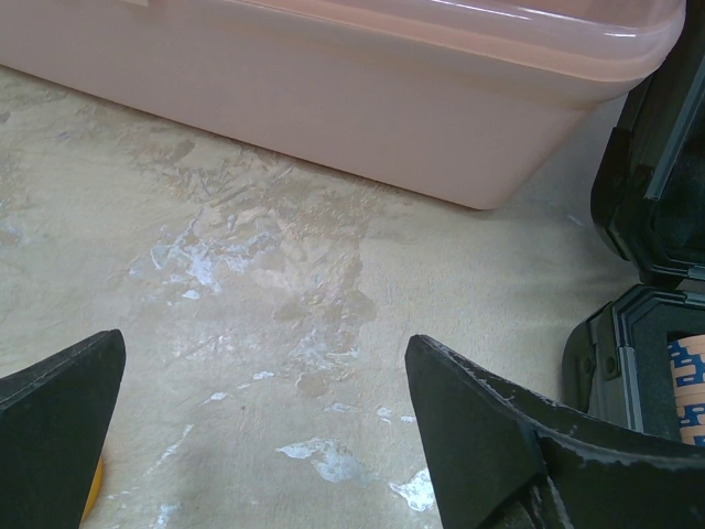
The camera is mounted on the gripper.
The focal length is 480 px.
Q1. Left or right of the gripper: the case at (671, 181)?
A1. Right.

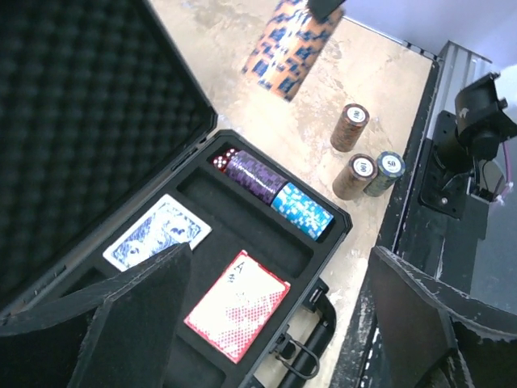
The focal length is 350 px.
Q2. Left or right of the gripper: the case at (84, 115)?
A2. Left.

